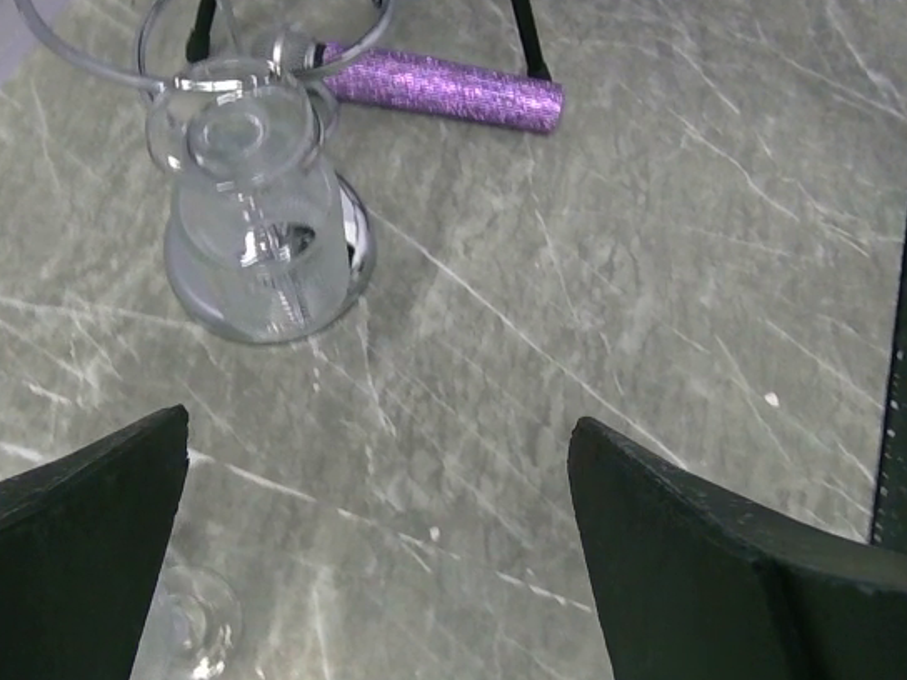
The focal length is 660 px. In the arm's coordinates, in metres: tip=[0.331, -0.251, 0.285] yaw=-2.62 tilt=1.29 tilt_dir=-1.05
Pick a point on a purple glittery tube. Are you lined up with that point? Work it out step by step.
Purple glittery tube: pixel (395, 80)
Going straight down, the gripper lands at: (401, 559)
Offset right in the picture ~ -0.007 m
Offset up in the picture ~ 0.341 m
Picture right, in the arm's axes = (cos(yaw), sin(yaw)) = (cos(-2.62), sin(-2.62)) = (-0.867, -0.498)
Picture up, in the arm's axes = (-sin(yaw), cos(yaw)) = (0.498, -0.867)
Move = offset right * picture right + offset up * picture up = -0.007 * (-0.867, -0.498) + 0.341 * (0.498, -0.867) = (0.176, -0.292) m
New position = tip + move = (0.331, -0.251) + (0.176, -0.292) = (0.507, -0.543) m
Distance to move = sqrt(0.176**2 + (-0.292)**2) = 0.341 m
Lined up (within 0.02 m)? 0.341 >= 0.02, so no
